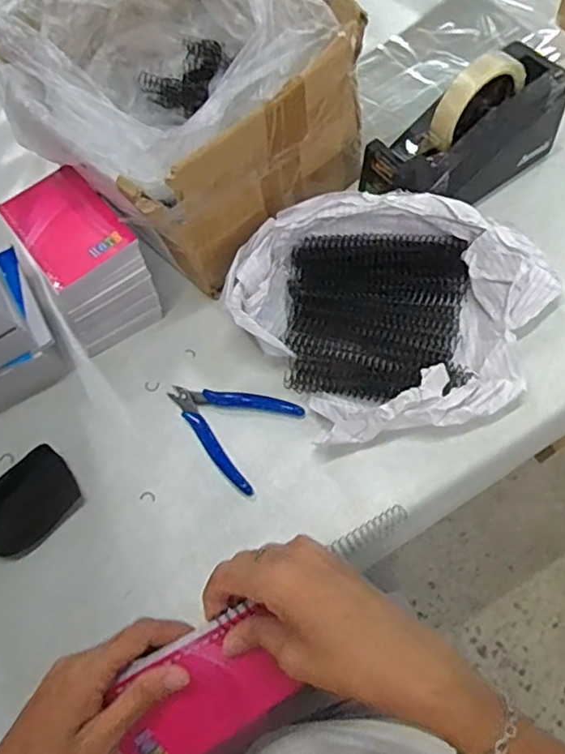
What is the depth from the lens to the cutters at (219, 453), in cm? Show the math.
Edge pixels: (168, 393), (305, 414)
True size parallel to the image plane ~ 12.2 cm
Size in pixels = sqrt((305 - 168)**2 + (414 - 393)**2) = 139 px
Focal length ~ 590 px
Depth = focal length * true size / size in pixels = 590 * 12.2 / 139 = 51.8 cm
